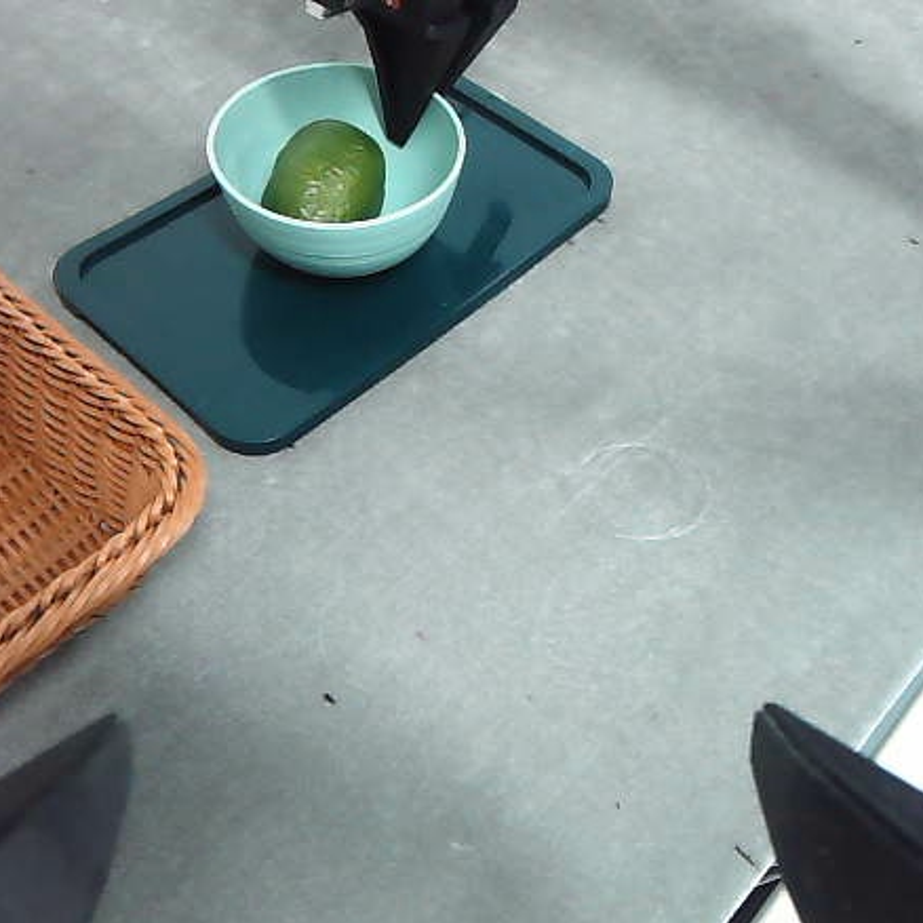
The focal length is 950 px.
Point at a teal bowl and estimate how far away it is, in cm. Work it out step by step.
Location: (426, 175)
Edge pixels: (215, 113), (443, 216)
Apparent span = sqrt((443 - 215)**2 + (216 - 113)**2) = 250 px
True span ~ 11.8 cm
Distance = focal length * true span / apparent span = 950 * 11.8 / 250 = 44.8 cm
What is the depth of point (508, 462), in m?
0.424
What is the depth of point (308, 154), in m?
0.449
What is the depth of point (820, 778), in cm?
10.1
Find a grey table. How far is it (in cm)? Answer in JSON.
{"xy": [641, 382], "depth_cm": 45.1}
